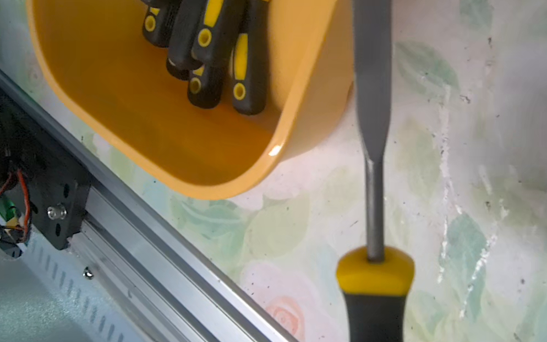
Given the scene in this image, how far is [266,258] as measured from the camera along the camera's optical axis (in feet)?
0.771

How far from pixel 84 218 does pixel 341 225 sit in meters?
0.229

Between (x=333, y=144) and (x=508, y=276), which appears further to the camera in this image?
(x=333, y=144)

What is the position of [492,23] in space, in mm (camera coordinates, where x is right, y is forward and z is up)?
(93, 139, 59)

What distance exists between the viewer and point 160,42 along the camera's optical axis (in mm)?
234

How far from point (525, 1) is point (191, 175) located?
6.23 inches

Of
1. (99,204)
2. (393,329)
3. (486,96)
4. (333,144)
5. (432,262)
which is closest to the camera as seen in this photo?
(393,329)

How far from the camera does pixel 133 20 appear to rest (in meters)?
0.236

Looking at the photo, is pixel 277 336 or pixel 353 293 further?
pixel 277 336

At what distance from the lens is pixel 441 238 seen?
0.549ft

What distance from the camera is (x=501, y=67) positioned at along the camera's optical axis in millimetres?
140

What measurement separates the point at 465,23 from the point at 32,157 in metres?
0.332

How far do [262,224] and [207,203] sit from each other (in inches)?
1.73

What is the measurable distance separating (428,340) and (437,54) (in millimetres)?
133

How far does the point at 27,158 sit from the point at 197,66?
205 millimetres

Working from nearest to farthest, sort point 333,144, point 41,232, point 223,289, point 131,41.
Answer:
point 333,144
point 131,41
point 223,289
point 41,232

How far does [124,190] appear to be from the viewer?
0.303 m

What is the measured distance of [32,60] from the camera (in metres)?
0.340

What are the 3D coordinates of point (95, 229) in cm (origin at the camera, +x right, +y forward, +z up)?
(-13.2, 33.4, -4.1)

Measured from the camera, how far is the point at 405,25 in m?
0.162

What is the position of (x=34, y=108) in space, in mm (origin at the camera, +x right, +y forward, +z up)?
(-182, 348, 48)

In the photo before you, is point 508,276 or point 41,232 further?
point 41,232

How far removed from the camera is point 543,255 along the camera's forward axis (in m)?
0.141
